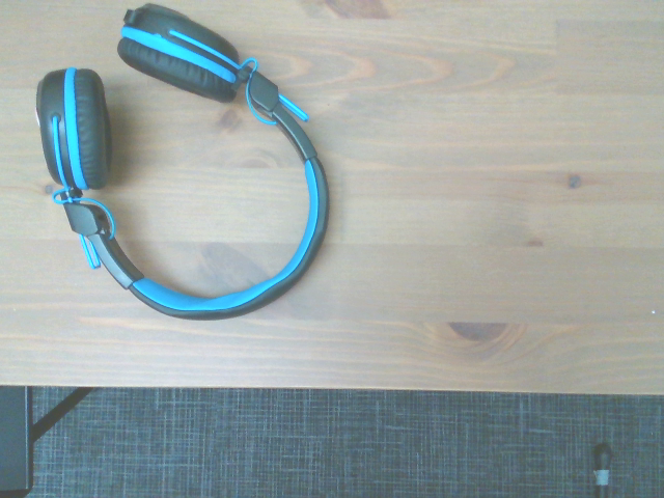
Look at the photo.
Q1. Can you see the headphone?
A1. yep

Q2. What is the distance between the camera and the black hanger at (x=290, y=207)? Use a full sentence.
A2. I don't see any black hanger in this image.

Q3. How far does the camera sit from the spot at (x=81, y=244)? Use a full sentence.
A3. Along the camera's viewing axis, the spot at (x=81, y=244) is 376 millimeters out.

